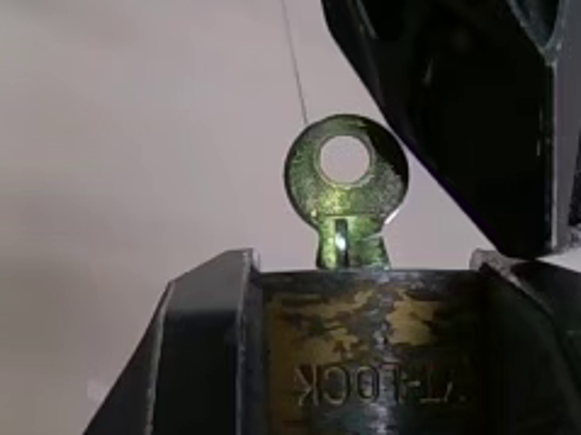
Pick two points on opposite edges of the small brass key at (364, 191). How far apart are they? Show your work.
True size ≈ 1.3 cm
Opposite edges: (288, 191), (407, 191)
Size in the image = 407 - 288 = 119 px
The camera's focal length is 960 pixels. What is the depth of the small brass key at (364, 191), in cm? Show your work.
Depth = focal length · true size / size in the image = 960 · 1.3 / 119 = 10.5 cm
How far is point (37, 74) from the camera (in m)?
0.28
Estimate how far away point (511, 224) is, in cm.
9.8
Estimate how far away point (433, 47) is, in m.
0.09
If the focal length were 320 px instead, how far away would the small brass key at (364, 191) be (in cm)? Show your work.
Depth = focal length · true size / size in the image = 320 · 1.3 / 119 = 3.5 cm
